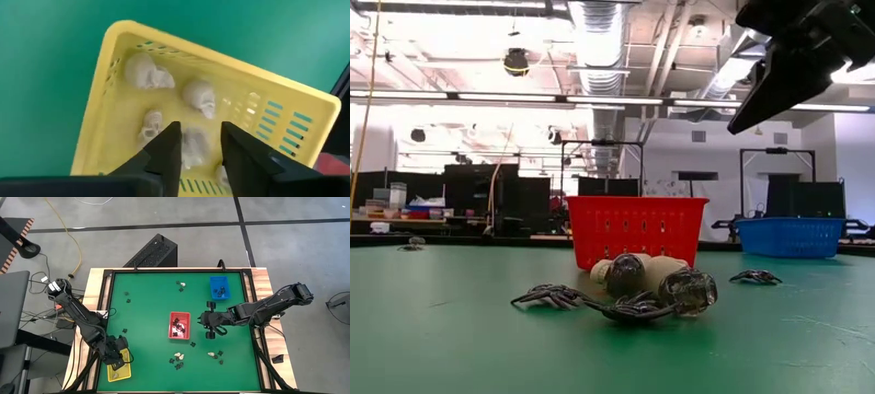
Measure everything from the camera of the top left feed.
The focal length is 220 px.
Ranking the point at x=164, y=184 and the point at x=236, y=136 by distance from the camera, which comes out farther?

the point at x=236, y=136

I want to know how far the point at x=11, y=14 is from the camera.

10.0 centimeters

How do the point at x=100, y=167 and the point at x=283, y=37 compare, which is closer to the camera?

the point at x=100, y=167

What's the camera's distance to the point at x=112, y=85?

12.9 centimeters

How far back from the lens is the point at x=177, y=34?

13.7 centimeters

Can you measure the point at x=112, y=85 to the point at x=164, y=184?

8.2 centimeters

